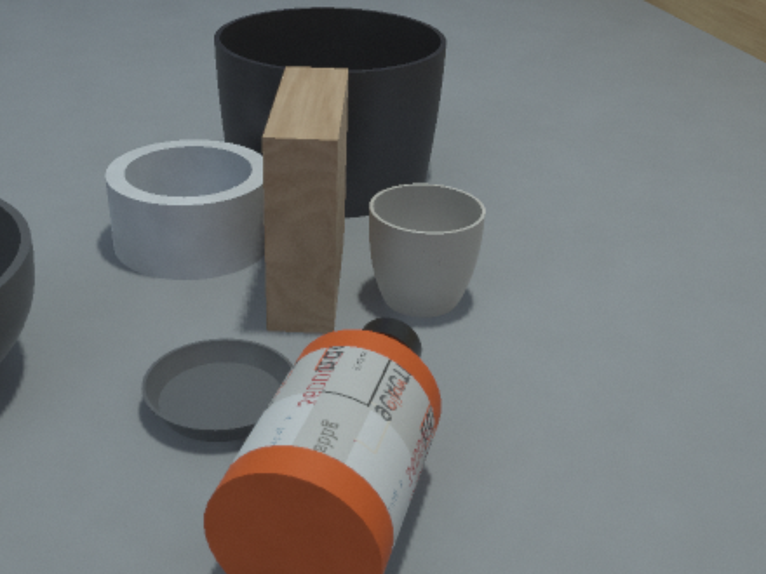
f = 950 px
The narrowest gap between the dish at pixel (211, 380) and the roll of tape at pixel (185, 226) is 0.08 m.
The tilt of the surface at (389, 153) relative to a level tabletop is 85°.
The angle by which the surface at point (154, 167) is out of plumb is 0°.
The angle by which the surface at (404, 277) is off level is 81°.
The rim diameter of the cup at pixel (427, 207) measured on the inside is 0.06 m.
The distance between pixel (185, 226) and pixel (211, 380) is 0.11 m.
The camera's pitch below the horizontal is 30°.
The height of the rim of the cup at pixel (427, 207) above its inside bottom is 0.05 m.
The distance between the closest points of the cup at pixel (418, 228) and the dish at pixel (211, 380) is 0.08 m.
